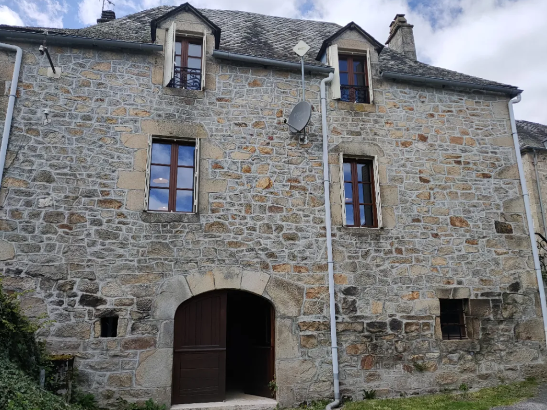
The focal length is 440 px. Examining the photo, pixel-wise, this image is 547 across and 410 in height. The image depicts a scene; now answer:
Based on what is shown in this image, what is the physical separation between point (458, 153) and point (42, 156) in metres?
6.87

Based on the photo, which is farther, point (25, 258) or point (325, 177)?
point (325, 177)

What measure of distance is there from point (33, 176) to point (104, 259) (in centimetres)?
157

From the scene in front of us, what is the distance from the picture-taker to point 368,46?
8276 mm

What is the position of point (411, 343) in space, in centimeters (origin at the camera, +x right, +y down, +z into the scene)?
(216, 217, 694)

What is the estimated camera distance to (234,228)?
22.3 ft

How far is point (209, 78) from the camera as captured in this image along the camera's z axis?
740 cm

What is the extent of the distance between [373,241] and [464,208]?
185 cm

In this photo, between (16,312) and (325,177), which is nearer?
(16,312)

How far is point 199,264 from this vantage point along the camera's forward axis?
258 inches

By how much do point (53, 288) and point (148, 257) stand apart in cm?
131

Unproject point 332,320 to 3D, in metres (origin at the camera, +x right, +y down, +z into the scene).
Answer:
(0.89, 1.74, 6.68)

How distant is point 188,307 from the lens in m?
6.56

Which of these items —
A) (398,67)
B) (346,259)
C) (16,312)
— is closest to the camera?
(16,312)

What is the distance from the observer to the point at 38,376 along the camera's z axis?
5.39 m

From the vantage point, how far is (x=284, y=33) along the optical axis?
31.5 ft

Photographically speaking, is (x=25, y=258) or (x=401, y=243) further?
(x=401, y=243)

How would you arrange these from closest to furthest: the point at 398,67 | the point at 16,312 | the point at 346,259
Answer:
1. the point at 16,312
2. the point at 346,259
3. the point at 398,67

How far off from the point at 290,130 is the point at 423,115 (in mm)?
2565

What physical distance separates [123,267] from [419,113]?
570 centimetres

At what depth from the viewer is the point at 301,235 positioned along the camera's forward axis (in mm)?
6983

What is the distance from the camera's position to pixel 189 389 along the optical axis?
633cm

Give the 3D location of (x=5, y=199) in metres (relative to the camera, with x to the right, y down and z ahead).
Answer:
(-3.73, -0.08, 6.23)
